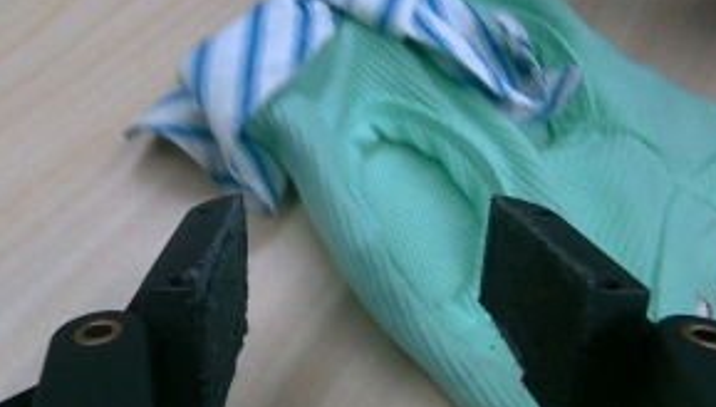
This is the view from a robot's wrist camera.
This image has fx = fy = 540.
<question>Pixel (424,363) is how far from the camera? A rough figure will do.</question>
<answer>Roughly 145 millimetres from the viewpoint.</answer>
<question>distance pixel (189,251) and pixel (424,363)
A rough figure will do.</question>
<answer>It's about 87 millimetres.</answer>
<question>What's the z-distance of pixel (174,316) from the camera? A rough figure will do.</question>
<answer>About 69 millimetres from the camera.</answer>
<question>Report the depth value at pixel (546,122). A rough figure will do.</question>
<answer>I'd say 183 millimetres.</answer>
<question>What's the z-distance of pixel (189,251) from the camera? A rough figure will do.</question>
<answer>The depth is 78 millimetres.</answer>
<question>Straight-line distance, pixel (546,122) to pixel (174,316)? A rough figure will do.</question>
<answer>approx 149 millimetres</answer>
<question>please estimate depth for pixel (610,351)
A rough figure will do.</question>
<answer>Around 74 millimetres.</answer>
<question>Along the viewing direction, how far away is pixel (305,8)? A rough figure will do.</question>
<answer>Depth: 158 millimetres.</answer>
